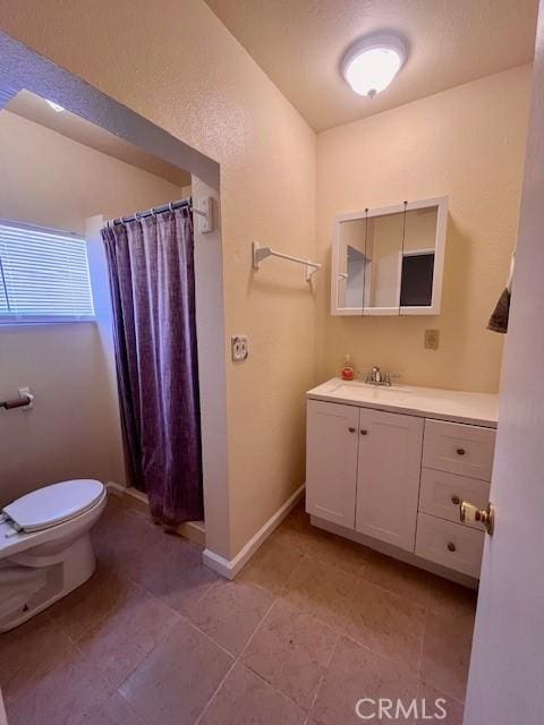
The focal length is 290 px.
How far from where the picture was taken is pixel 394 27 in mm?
1220

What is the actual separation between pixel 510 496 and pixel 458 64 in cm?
193

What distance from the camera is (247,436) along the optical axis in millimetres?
1539

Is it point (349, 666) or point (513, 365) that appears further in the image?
point (349, 666)

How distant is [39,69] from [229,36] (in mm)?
890

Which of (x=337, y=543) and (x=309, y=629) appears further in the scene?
(x=337, y=543)

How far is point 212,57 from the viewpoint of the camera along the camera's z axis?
3.76 feet

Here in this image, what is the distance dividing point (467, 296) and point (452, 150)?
0.79 m

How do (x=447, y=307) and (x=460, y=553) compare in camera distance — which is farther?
(x=447, y=307)

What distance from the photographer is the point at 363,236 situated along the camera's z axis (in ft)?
6.04

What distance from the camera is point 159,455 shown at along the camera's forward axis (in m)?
1.86

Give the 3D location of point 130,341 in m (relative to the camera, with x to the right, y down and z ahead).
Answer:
(-0.93, -0.14, 1.93)

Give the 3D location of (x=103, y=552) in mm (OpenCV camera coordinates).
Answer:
(-968, 1092, 1696)

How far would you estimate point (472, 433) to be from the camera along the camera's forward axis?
4.28 feet

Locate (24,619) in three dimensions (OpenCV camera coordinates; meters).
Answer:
(-1.09, 1.13, 1.30)

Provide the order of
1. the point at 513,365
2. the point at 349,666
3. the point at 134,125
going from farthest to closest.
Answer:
the point at 349,666, the point at 134,125, the point at 513,365

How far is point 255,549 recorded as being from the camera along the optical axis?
1.68 m

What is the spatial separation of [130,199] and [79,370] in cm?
133

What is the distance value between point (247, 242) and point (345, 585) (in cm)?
177

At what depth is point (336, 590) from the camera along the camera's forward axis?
1458 millimetres

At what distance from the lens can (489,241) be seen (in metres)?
1.57

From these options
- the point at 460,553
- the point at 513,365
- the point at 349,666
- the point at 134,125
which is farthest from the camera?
the point at 460,553

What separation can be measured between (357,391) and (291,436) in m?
0.55
